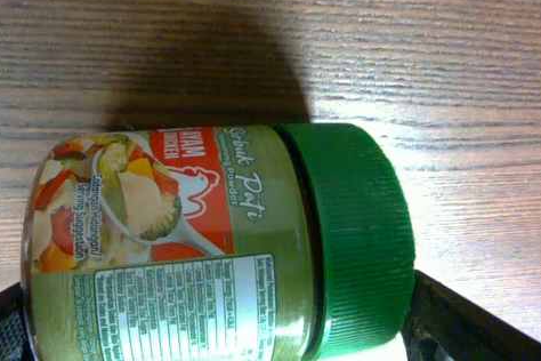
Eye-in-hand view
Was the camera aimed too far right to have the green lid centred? no
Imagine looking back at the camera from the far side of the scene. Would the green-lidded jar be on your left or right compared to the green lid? right
